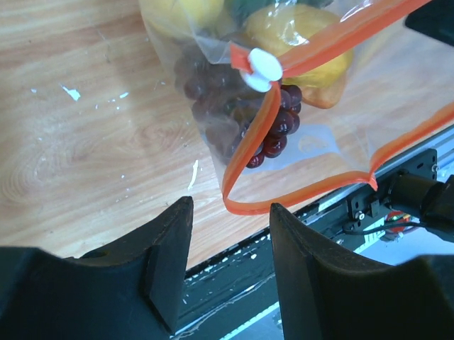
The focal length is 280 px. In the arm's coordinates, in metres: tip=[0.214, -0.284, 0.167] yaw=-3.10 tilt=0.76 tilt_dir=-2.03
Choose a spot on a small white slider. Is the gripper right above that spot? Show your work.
Small white slider: at (264, 65)
Going straight down, the gripper lands at: (169, 157)
Offset right in the picture ≈ 0.001 m
Offset up in the picture ≈ 0.069 m
Picture right, in the arm's axes = (cos(yaw), sin(yaw)) = (cos(-3.10), sin(-3.10)) = (-0.999, -0.042)
Picture up, in the arm's axes = (-sin(yaw), cos(yaw)) = (0.042, -0.999)
Move = offset right · picture right + offset up · picture up = 0.001 · (-0.999, -0.042) + 0.069 · (0.042, -0.999) = (0.002, -0.069) m
Goal = tip + move = (0.214, -0.284) + (0.002, -0.069) = (0.216, -0.353) m
Distance to move = √(0.002² + (-0.069)²) = 0.069 m
Lined up (within 0.02 m)? 0.069 ≥ 0.02, so no
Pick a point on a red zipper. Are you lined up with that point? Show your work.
Red zipper: at (248, 151)
Going straight down, the gripper lands at: (169, 157)
Offset right in the picture ≈ 0.016 m
Offset up in the picture ≈ 0.027 m
Picture right, in the arm's axes = (cos(yaw), sin(yaw)) = (cos(-3.10), sin(-3.10)) = (-0.999, -0.042)
Picture up, in the arm's axes = (-sin(yaw), cos(yaw)) = (0.042, -0.999)
Move = offset right · picture right + offset up · picture up = 0.016 · (-0.999, -0.042) + 0.027 · (0.042, -0.999) = (-0.015, -0.028) m
Goal = tip + move = (0.214, -0.284) + (-0.015, -0.028) = (0.199, -0.312) m
Distance to move = √((-0.015)² + (-0.028)²) = 0.032 m
Lined up (within 0.02 m)? 0.032 ≥ 0.02, so no
